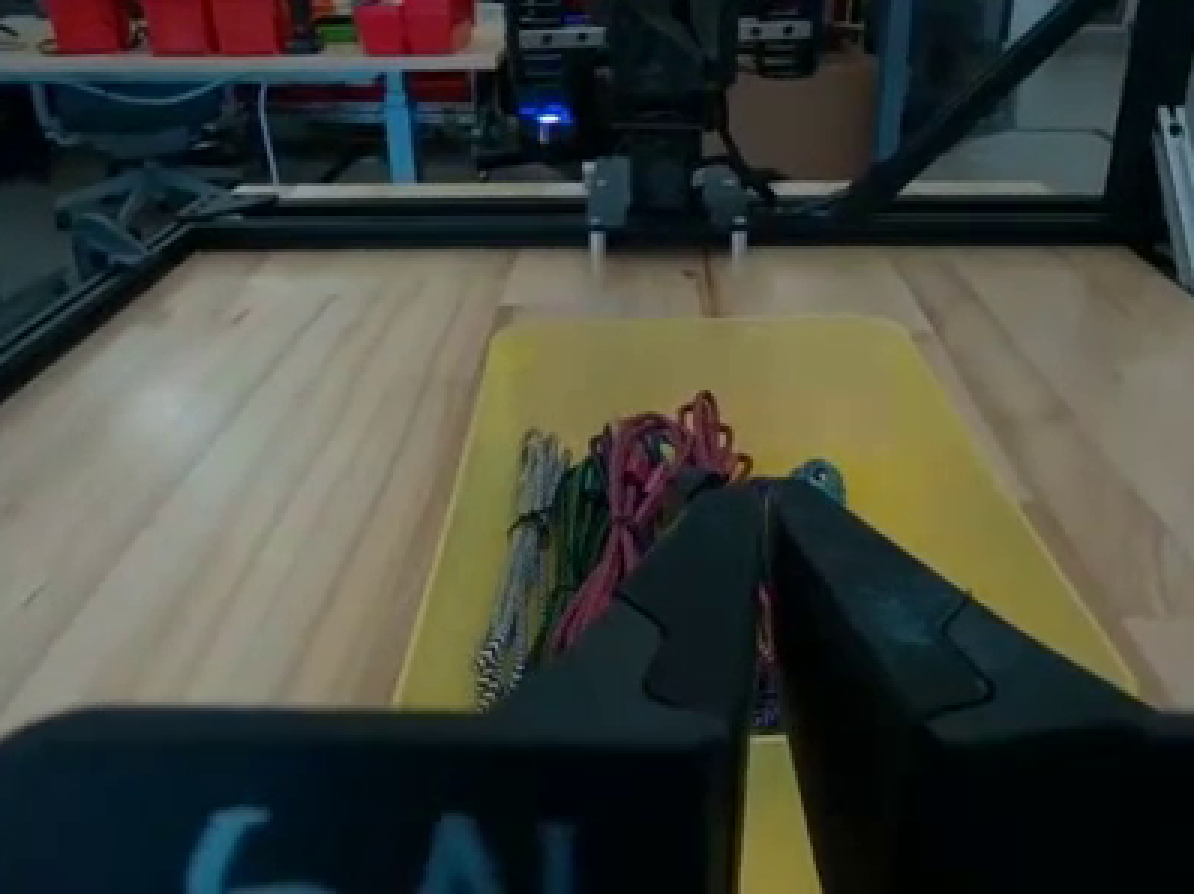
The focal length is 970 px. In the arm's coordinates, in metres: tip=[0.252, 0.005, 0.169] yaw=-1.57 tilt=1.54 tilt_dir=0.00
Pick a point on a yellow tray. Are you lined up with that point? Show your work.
Yellow tray: at (823, 385)
Going straight down, the gripper lands: below the image
Error right in the image ~ 0.050 m
Error up in the image ~ 0.328 m
Image right, in the arm's axes = (cos(yaw), sin(yaw)) = (cos(-1.57), sin(-1.57)) = (0.001, -1.000)
Image up, in the arm's axes = (-sin(yaw), cos(yaw)) = (1.000, 0.001)
Move = error right * image right + error up * image up = 0.050 * (0.001, -1.000) + 0.328 * (1.000, 0.001) = (0.328, -0.050) m
New position = tip + move = (0.252, 0.005) + (0.328, -0.050) = (0.580, -0.045) m
Distance to move = sqrt(0.328**2 + (-0.050)**2) = 0.332 m
Lined up (within 0.02 m)? 0.332 >= 0.02, so no
